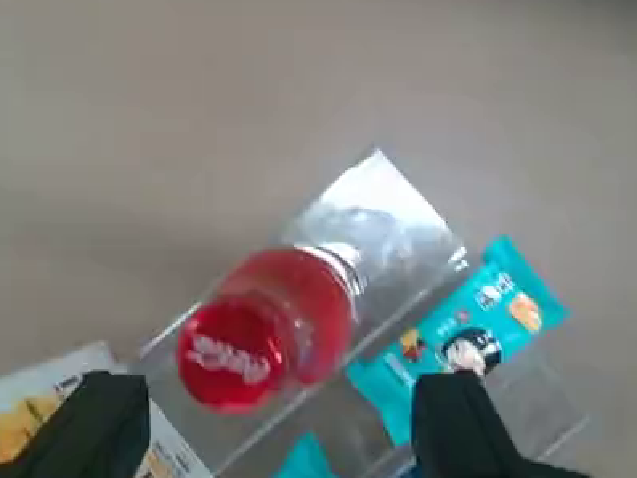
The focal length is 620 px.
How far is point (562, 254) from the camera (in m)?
0.47
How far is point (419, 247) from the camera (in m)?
0.33
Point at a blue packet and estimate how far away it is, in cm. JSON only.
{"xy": [503, 307], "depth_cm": 34.7}
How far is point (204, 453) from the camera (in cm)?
33.4
